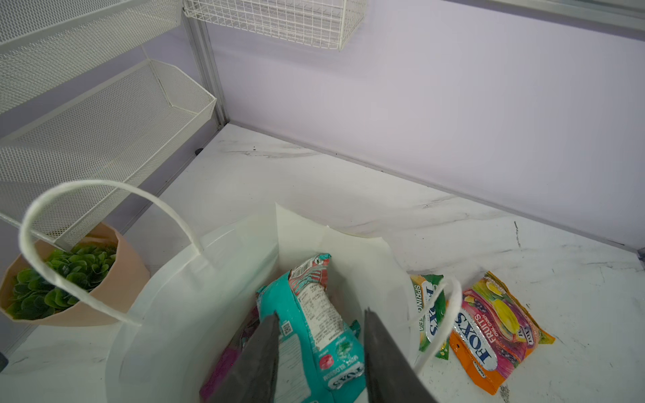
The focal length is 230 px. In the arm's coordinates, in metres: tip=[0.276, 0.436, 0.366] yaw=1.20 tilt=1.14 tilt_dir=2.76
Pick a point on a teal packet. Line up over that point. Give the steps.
Teal packet: pixel (321, 361)
Going straight down, the gripper lands at: (314, 364)
Gap right in the picture ~ 0.007 m
Gap up in the picture ~ 0.002 m
Picture right, in the arm's axes = (cos(yaw), sin(yaw)) = (cos(1.20), sin(1.20)) = (0.362, 0.932)
Picture up, in the arm's axes = (-sin(yaw), cos(yaw)) = (-0.932, 0.362)
Move = gap right * picture right + gap up * picture up = 0.007 * (0.362, 0.932) + 0.002 * (-0.932, 0.362) = (0.001, 0.007) m
Target = tip + move = (0.276, 0.436) + (0.001, 0.007) = (0.277, 0.443) m
Distance to move = sqrt(0.001**2 + 0.007**2) = 0.007 m
Lined up before the move (within 0.02 m)? 0.007 < 0.02, so yes
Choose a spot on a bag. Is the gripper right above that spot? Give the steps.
Bag: pixel (193, 304)
Going straight down, the gripper lands at: (314, 364)
Gap right in the picture ~ -0.124 m
Gap up in the picture ~ 0.042 m
Picture right, in the arm's axes = (cos(yaw), sin(yaw)) = (cos(1.20), sin(1.20)) = (0.362, 0.932)
Picture up, in the arm's axes = (-sin(yaw), cos(yaw)) = (-0.932, 0.362)
Move = gap right * picture right + gap up * picture up = -0.124 * (0.362, 0.932) + 0.042 * (-0.932, 0.362) = (-0.084, -0.100) m
Target = tip + move = (0.276, 0.436) + (-0.084, -0.100) = (0.192, 0.336) m
Distance to move = sqrt((-0.084)**2 + (-0.100)**2) = 0.131 m
Lined up (within 0.02 m)? 0.131 >= 0.02, so no
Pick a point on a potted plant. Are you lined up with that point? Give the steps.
Potted plant: pixel (104, 266)
Going straight down, the gripper lands at: (314, 364)
Gap right in the picture ~ -0.316 m
Gap up in the picture ~ 0.111 m
Picture right, in the arm's axes = (cos(yaw), sin(yaw)) = (cos(1.20), sin(1.20)) = (0.362, 0.932)
Picture up, in the arm's axes = (-sin(yaw), cos(yaw)) = (-0.932, 0.362)
Move = gap right * picture right + gap up * picture up = -0.316 * (0.362, 0.932) + 0.111 * (-0.932, 0.362) = (-0.218, -0.254) m
Target = tip + move = (0.276, 0.436) + (-0.218, -0.254) = (0.058, 0.182) m
Distance to move = sqrt((-0.218)**2 + (-0.254)**2) = 0.335 m
Lined up (within 0.02 m)? 0.335 >= 0.02, so no
